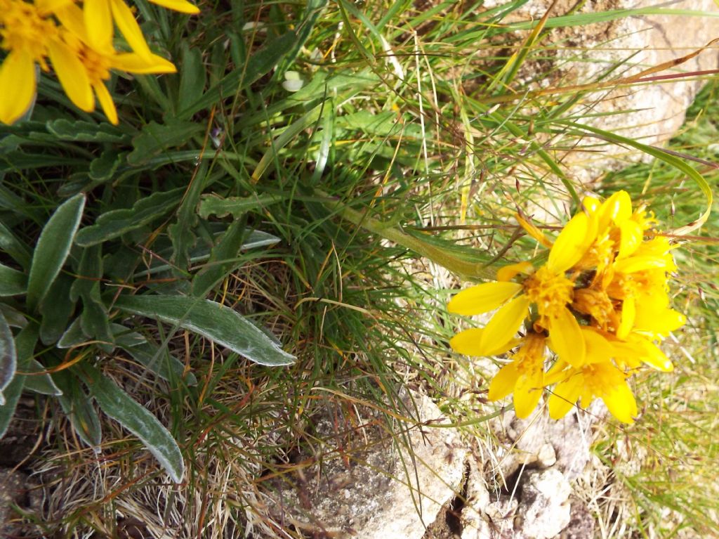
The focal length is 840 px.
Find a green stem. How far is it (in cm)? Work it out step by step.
Position in the image: (413, 243)
Edge pixels: (325, 203), (493, 277)
Size in pixels = sqrt((493 - 325)**2 + (277 - 203)**2) = 184 px
True size ~ 4.4 cm
Distance from the camera = focal length * true size / size in pixels = 840 * 4.4 / 184 = 20.1 cm
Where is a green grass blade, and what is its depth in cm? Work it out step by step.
Position in the image: (667, 160)
Edge pixels: (562, 121), (710, 208)
Size in pixels = sqrt((710 - 562)**2 + (208 - 121)**2) = 172 px
True size ~ 4.1 cm
Distance from the camera = focal length * true size / size in pixels = 840 * 4.1 / 172 = 20.0 cm
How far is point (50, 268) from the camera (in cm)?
21.1
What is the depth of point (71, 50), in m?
0.167
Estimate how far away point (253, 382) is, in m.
0.254
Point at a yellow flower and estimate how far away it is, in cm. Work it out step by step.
Position in the image: (535, 295)
Edge pixels: (476, 347), (592, 237)
Size in pixels = sqrt((592 - 476)**2 + (347 - 237)**2) = 160 px
True size ~ 3.4 cm
Distance from the camera = focal length * true size / size in pixels = 840 * 3.4 / 160 = 17.9 cm
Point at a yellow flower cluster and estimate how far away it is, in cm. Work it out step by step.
Position in the image: (577, 311)
Edge pixels: (489, 395), (659, 236)
Size in pixels = sqrt((659 - 489)**2 + (395 - 236)**2) = 233 px
True size ~ 5.1 cm
Distance from the camera = focal length * true size / size in pixels = 840 * 5.1 / 233 = 18.4 cm
